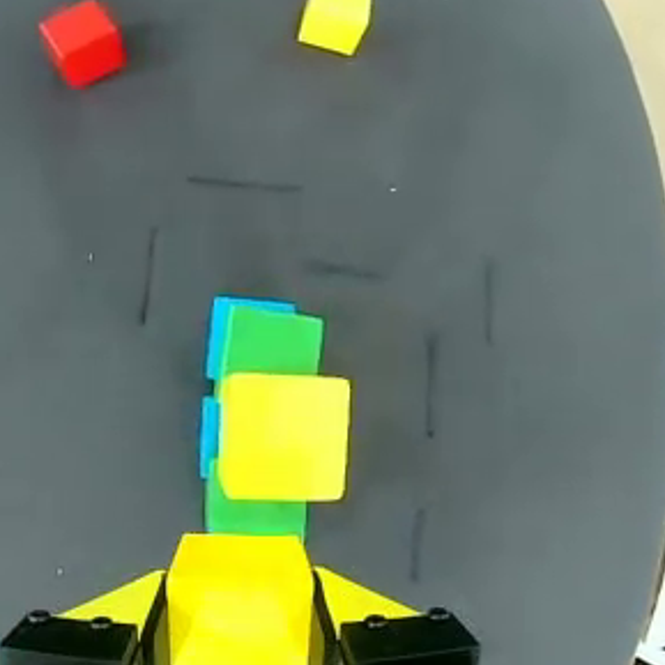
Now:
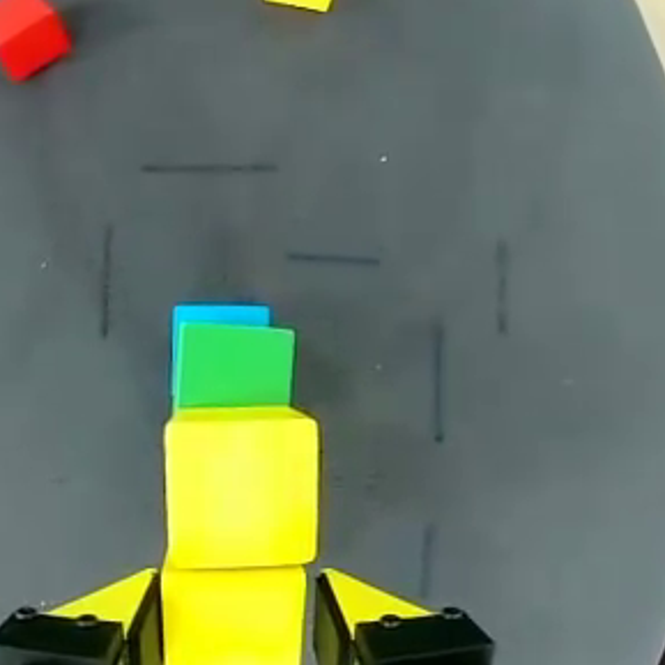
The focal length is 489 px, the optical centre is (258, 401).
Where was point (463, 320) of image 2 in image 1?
[456, 334]
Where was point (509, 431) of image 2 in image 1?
[493, 434]
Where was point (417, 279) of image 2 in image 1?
[418, 295]
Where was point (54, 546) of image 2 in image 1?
[76, 517]
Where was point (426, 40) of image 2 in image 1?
[438, 85]
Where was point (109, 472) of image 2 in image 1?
[135, 449]
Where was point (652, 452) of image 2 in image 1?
[623, 463]
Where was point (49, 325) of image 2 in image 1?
[90, 312]
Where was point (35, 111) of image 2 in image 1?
[87, 118]
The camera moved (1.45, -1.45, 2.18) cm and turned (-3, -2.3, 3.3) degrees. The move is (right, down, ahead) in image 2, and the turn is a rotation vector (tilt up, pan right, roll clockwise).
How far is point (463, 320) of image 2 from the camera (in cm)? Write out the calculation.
Match in image 1: (456, 334)
Lens distortion: too large to triangulate
Estimated depth ≈ 18.1 cm
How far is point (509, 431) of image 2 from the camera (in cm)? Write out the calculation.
Match in image 1: (493, 434)
Lens distortion: too large to triangulate
Estimated depth ≈ 18.5 cm
